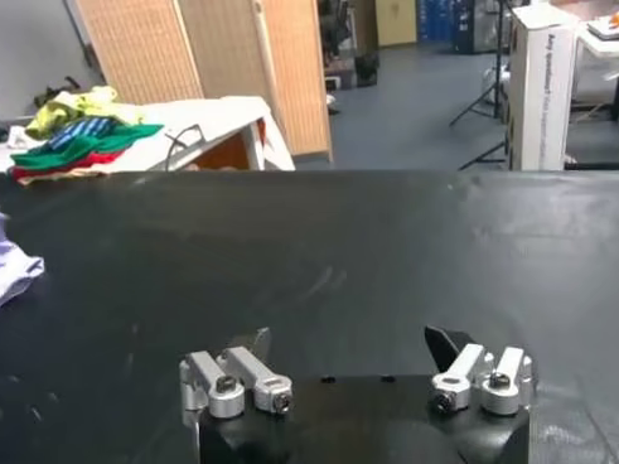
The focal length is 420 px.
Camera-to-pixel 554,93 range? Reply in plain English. The camera is 105.4 cm from pixel 554,93.
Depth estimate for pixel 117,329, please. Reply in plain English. About 40.3 cm from the camera.
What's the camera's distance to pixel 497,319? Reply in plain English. Depth: 32.0 cm.
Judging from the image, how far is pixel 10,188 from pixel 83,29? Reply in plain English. Around 367.4 cm.
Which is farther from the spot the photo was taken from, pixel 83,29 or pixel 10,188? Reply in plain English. Pixel 83,29 is farther.
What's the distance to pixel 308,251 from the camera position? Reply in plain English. It's roughly 45.8 cm from the lens.
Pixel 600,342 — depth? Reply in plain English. Depth: 28.2 cm.
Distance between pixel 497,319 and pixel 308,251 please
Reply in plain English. About 21.0 cm apart.
